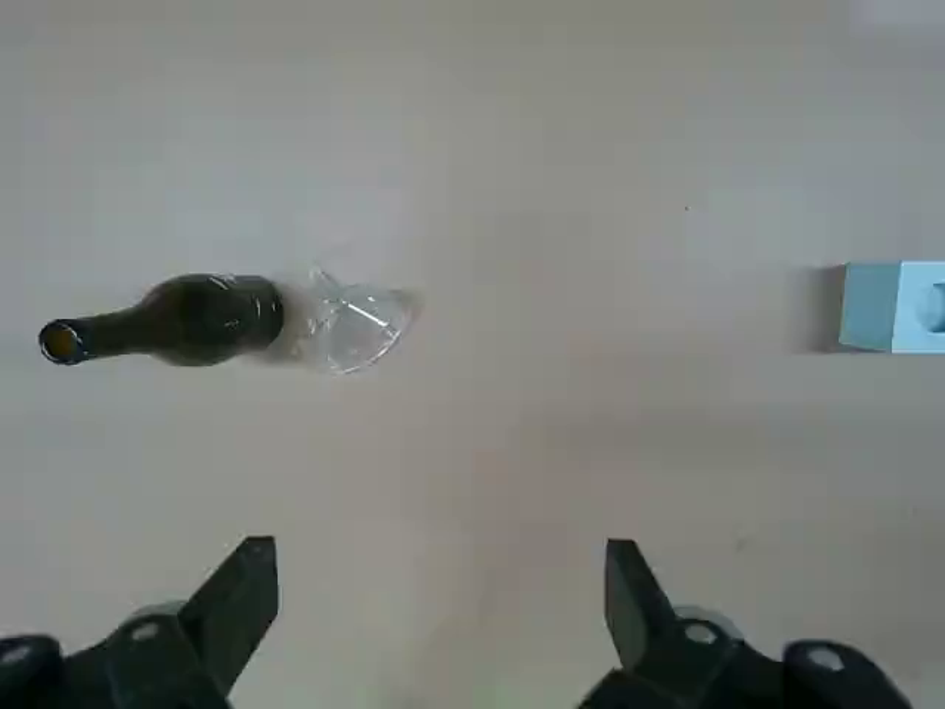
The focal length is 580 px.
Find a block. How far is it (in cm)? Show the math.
Position in the image: (894, 302)
Endpoints: (892, 262), (892, 352)
Size in the image = 352 − 262 = 90 px
True size ≈ 9.0 cm
Depth = focal length × true size / size in the image = 580 × 9.0 / 90 = 58.0 cm
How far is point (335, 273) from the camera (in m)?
0.633
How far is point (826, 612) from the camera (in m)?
0.687
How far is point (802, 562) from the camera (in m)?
0.679
